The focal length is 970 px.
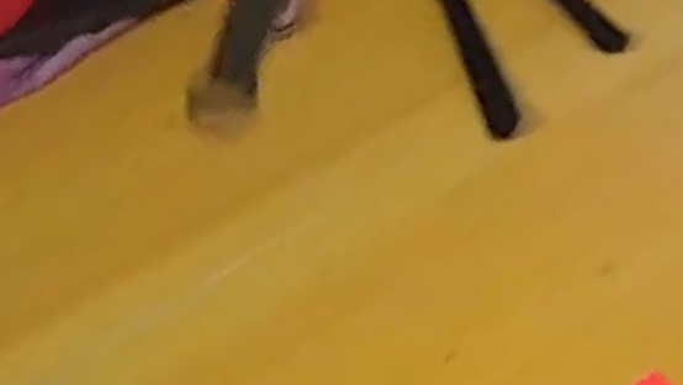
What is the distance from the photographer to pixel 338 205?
44.1 cm

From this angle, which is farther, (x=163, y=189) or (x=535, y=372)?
(x=163, y=189)

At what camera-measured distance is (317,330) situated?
416mm

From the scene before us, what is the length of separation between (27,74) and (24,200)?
87 mm

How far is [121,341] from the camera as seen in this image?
40.9 cm

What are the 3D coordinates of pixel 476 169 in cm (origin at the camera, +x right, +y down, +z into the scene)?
(6.3, -1.0, 45.2)

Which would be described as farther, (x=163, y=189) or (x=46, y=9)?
(x=46, y=9)

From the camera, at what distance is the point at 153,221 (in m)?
0.440

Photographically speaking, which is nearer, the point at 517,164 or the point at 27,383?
the point at 27,383

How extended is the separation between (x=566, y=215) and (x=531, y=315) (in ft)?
0.173

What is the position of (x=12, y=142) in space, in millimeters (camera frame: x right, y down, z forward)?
(-158, -24, 470)

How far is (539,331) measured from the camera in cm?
41.1

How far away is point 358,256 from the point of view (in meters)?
0.431

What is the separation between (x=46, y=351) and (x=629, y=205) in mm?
264

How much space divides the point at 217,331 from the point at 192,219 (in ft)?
0.182

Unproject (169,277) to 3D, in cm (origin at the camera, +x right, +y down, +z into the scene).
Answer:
(-7.6, 3.7, 42.6)

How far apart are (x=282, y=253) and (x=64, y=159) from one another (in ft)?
0.385

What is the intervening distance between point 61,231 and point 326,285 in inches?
4.88

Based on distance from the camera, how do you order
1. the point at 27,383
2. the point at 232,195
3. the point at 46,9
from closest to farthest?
the point at 27,383
the point at 232,195
the point at 46,9

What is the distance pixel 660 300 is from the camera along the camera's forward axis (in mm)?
414

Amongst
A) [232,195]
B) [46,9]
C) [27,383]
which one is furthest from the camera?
[46,9]

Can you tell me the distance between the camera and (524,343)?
40.9 centimetres

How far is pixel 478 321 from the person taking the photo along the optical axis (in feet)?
1.366
